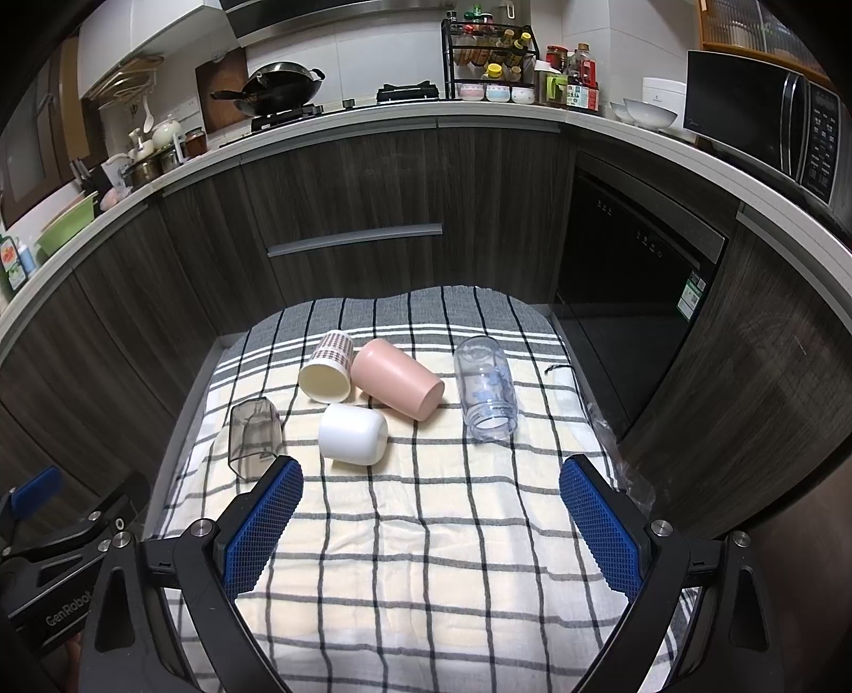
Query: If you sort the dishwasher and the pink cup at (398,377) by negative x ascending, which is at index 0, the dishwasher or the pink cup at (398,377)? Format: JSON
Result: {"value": "the dishwasher"}
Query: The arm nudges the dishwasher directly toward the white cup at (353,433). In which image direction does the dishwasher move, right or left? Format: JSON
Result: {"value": "left"}
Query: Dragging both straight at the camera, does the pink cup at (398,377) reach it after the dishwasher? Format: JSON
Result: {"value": "no"}
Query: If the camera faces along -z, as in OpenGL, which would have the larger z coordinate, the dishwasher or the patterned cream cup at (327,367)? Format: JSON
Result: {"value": "the patterned cream cup"}
